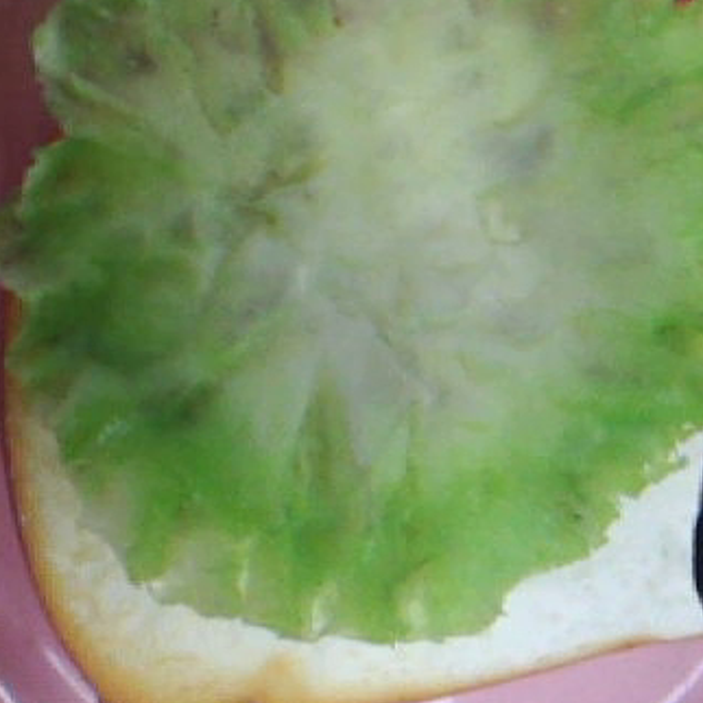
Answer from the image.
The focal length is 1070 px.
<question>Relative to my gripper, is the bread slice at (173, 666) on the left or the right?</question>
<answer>I'm going with left.</answer>
